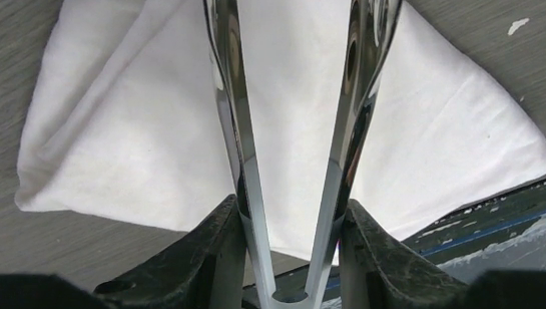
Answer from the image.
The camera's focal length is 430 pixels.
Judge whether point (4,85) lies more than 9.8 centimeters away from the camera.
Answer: yes
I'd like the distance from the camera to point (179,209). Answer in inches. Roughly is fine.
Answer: 9 inches
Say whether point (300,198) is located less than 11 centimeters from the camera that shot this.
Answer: no
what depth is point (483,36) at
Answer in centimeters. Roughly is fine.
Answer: 20 centimeters
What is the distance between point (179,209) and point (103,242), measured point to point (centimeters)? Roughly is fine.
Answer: 10 centimeters
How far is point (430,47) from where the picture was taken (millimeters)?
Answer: 175 millimeters
